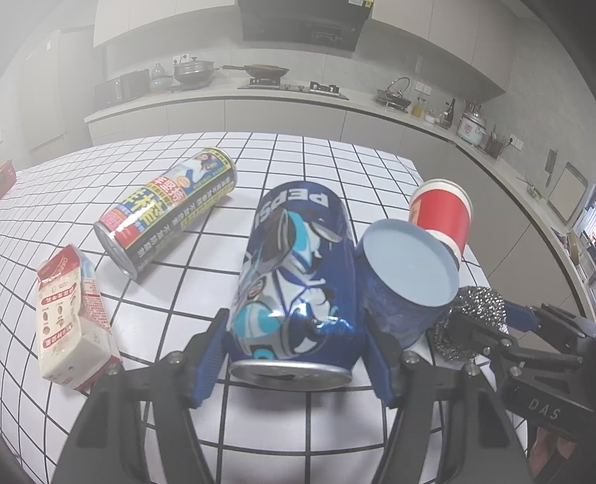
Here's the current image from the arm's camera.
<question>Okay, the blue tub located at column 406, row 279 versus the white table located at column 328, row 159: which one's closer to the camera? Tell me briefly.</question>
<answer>The blue tub is nearer the lens.</answer>
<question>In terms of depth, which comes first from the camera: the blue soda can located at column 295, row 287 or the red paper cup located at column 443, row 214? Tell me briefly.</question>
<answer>Going with the blue soda can.</answer>
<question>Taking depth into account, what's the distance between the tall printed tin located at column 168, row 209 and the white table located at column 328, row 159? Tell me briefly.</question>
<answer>About 24.8 centimeters.</answer>
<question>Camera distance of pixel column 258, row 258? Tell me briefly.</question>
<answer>I'd say 10.1 centimeters.</answer>
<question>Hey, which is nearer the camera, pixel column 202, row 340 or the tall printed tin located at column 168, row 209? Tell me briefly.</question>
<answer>Pixel column 202, row 340, it seems.</answer>
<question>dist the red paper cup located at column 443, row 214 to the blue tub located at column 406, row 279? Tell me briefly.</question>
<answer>About 8.9 centimeters, straight-line.</answer>
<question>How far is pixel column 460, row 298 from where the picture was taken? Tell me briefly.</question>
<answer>The camera is 11.5 centimeters from pixel column 460, row 298.</answer>
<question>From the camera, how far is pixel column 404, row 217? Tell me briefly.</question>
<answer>The depth is 23.8 centimeters.</answer>
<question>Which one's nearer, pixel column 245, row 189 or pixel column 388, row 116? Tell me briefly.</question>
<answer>pixel column 245, row 189</answer>
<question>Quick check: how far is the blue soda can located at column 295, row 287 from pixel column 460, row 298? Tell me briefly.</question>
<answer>I get 11.3 centimeters.</answer>
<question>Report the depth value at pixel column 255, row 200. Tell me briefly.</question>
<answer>Roughly 22.5 centimeters from the viewpoint.</answer>
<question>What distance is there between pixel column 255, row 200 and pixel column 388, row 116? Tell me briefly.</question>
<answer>Roughly 144.8 centimeters.</answer>
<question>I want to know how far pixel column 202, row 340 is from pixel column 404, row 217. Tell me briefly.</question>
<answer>My estimate is 24.1 centimeters.</answer>
